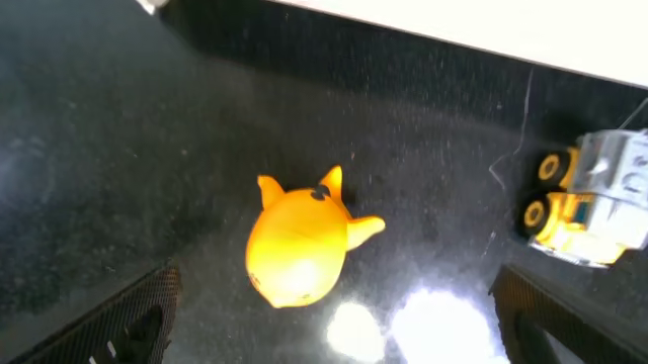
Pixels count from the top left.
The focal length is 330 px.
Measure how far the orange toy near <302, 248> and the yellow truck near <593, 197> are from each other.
Looks like 8.4 inches.
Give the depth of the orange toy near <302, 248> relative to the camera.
7.1 inches.
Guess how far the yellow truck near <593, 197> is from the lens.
That's 9.1 inches.
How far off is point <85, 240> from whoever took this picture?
Point <85, 240> sits about 13.0 inches away.
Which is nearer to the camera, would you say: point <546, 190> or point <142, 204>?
Point <546, 190> is nearer the lens.
